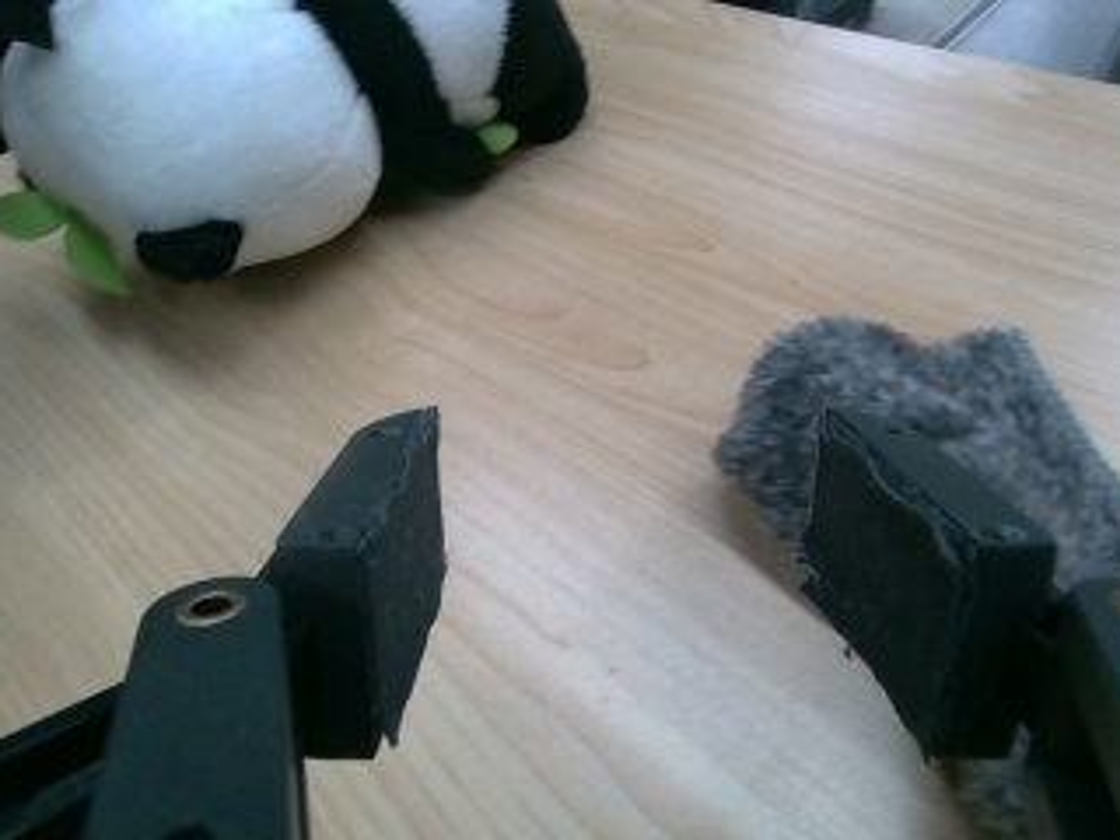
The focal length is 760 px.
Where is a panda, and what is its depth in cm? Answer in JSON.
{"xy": [215, 120], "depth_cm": 25.2}
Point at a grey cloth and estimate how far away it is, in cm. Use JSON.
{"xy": [967, 386], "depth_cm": 19.8}
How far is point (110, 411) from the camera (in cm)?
29.0
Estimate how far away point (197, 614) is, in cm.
6.8
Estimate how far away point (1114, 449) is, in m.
0.218
